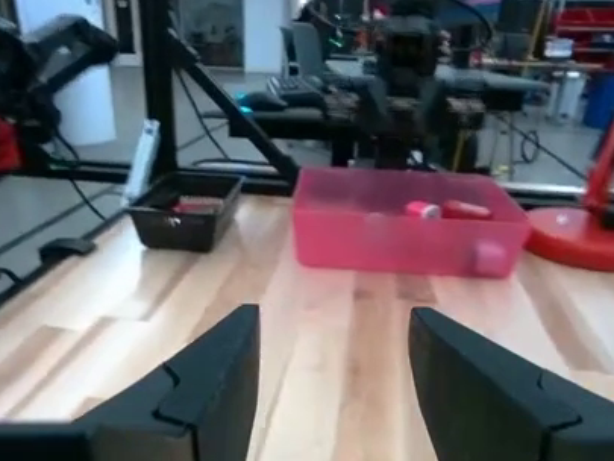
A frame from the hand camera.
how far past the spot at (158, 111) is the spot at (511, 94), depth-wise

approx. 0.41 meters

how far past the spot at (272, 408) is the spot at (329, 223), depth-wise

approx. 0.21 meters

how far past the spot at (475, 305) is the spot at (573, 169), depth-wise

approx. 3.34 meters

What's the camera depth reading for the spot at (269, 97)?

approx. 1.15 meters

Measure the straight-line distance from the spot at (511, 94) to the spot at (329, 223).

approx. 0.82 meters

